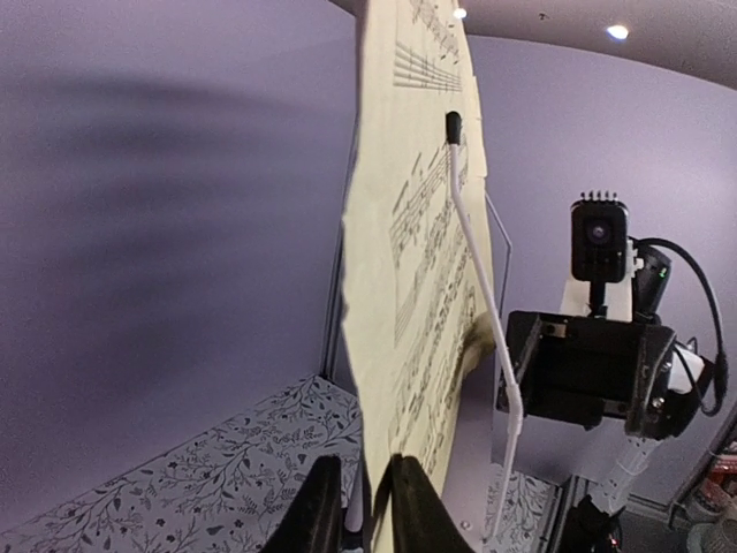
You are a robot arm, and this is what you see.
- How distant is the spot at pixel x=567, y=146 from the spot at pixel x=396, y=80 (cm)?
- It comes to 75.9 centimeters.
- How distant is the spot at pixel x=82, y=498 from the spot at pixel x=350, y=89 (cm)?
- It comes to 102.9 centimeters.
- How distant is the spot at pixel x=206, y=354 from the spot at pixel x=631, y=121 (cm)?
- It comes to 95.6 centimeters.
- how far away is the spot at pixel x=567, y=146 from the camera in this shot
Report lengths in cm.
- Approximately 68.7 centimeters.
- Tell me the distance from the camera to the spot at pixel x=206, y=354. Report lengths in cm.
- Roughly 72.5 centimeters from the viewpoint.
- Need depth of the spot at pixel x=114, y=123 from the camera. Report lengths in cm.
- It's 44.1 centimeters away.
